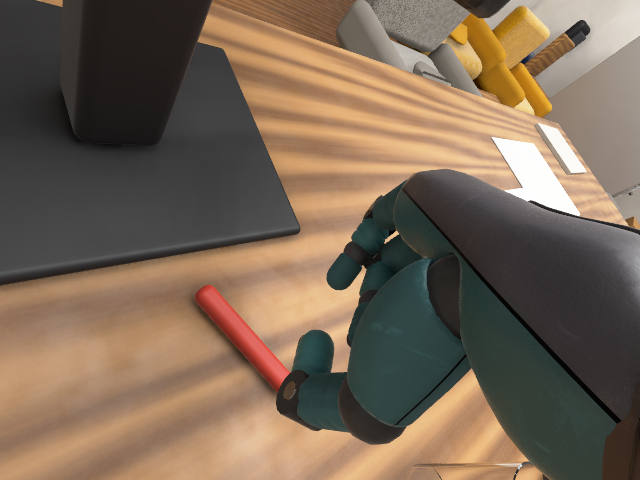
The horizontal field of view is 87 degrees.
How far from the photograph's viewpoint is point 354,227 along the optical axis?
39.8 cm

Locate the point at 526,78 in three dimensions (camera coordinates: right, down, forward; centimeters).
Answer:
(184.6, -144.4, 302.0)

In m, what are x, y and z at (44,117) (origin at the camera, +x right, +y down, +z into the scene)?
(-0.193, -0.086, 0.237)

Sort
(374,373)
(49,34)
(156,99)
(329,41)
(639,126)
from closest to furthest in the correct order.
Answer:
(374,373) < (156,99) < (49,34) < (329,41) < (639,126)

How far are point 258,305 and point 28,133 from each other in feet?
0.653

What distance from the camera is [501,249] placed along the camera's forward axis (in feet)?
0.223

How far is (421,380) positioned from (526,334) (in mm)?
34

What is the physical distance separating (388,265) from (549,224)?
97 mm

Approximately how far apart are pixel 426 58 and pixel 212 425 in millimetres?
2044

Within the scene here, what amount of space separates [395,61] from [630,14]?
4066mm

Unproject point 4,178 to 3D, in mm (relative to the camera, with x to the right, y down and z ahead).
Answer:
(-193, -38, 207)

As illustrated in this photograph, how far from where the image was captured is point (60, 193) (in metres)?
0.221

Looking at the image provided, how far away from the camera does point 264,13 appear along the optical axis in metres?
1.965

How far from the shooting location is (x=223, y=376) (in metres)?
0.241

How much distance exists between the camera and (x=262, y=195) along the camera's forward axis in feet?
1.054

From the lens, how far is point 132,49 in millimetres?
191

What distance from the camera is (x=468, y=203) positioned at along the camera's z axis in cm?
8.8

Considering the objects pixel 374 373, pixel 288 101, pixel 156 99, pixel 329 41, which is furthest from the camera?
pixel 329 41

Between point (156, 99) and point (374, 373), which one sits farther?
point (156, 99)

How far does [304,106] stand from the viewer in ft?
1.474

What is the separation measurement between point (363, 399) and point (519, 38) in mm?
3426

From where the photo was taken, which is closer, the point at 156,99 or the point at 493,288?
the point at 493,288
